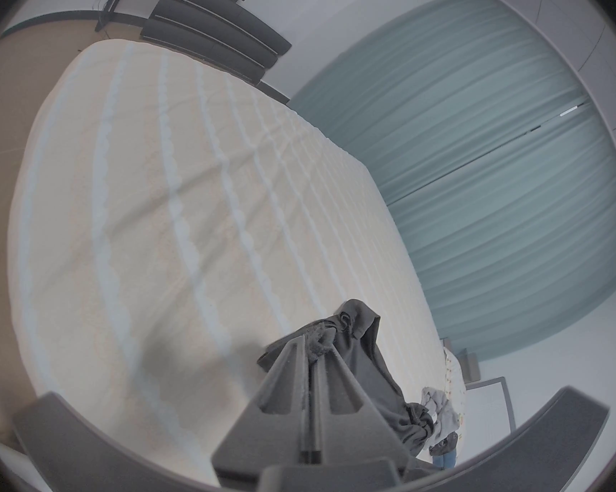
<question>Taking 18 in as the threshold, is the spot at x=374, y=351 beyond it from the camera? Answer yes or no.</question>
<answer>No.</answer>
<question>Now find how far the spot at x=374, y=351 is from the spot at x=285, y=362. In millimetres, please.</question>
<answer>296 mm.</answer>
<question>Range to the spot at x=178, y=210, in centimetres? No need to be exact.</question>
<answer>17 cm.</answer>
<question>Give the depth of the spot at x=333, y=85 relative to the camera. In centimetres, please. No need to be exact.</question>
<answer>151 cm.</answer>
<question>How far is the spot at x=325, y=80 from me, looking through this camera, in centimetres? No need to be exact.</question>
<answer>155 cm.</answer>
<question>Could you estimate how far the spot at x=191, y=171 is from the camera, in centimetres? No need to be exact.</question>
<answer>19 cm.</answer>
